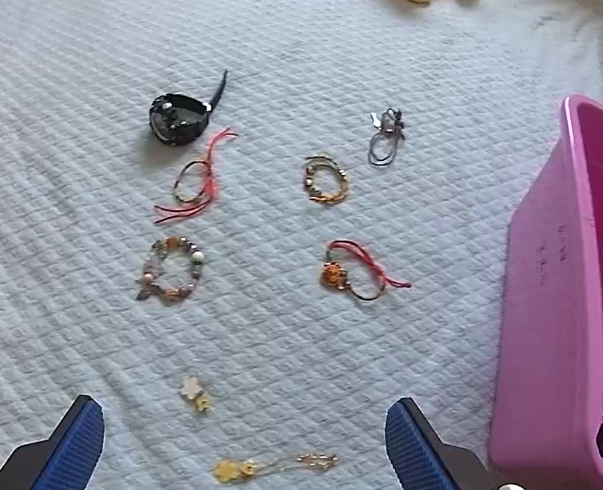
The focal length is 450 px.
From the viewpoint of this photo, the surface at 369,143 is 533 mm away.
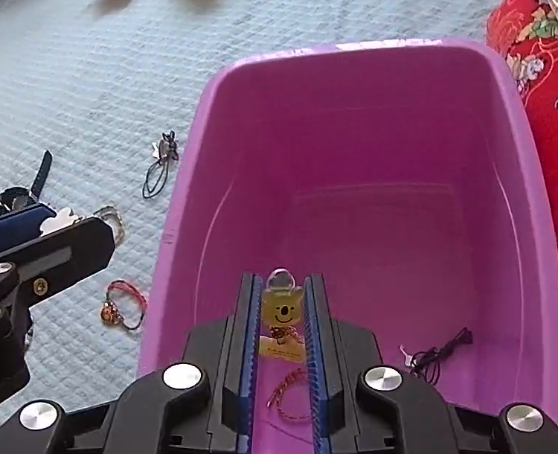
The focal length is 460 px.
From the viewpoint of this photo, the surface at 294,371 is 430 mm away.
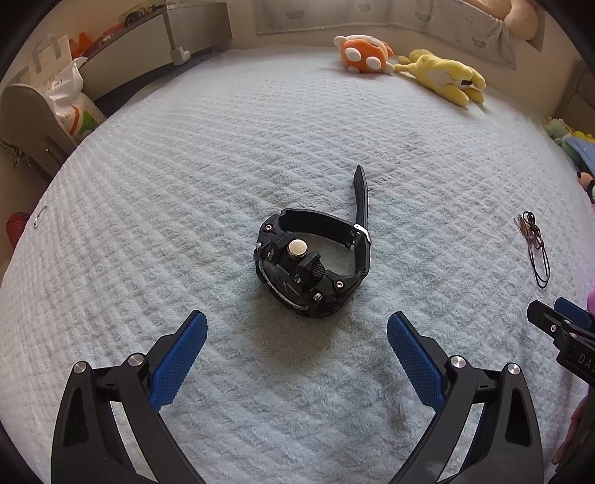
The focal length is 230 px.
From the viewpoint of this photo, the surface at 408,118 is 264 mm away.
